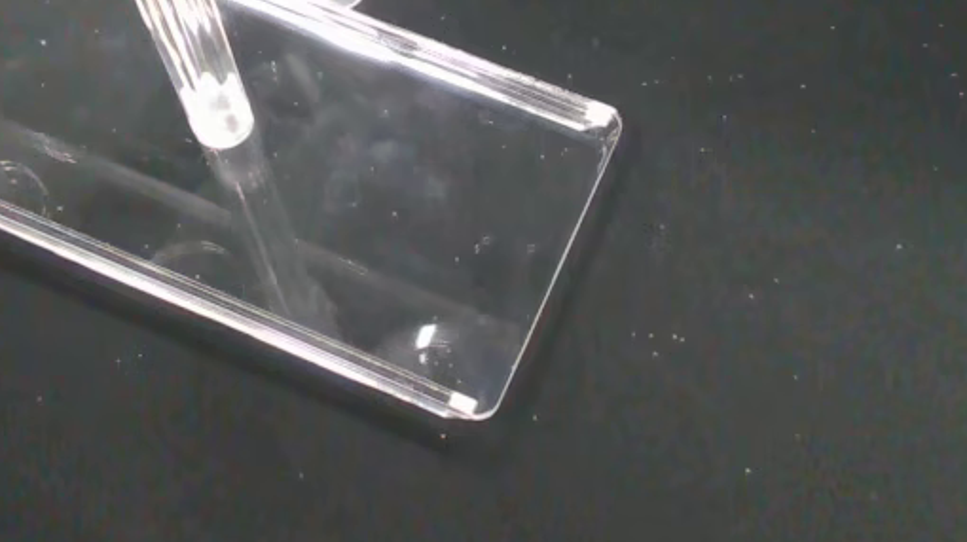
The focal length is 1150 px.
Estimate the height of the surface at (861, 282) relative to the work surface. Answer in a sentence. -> The surface at (861, 282) is 0.0 cm above the work surface.
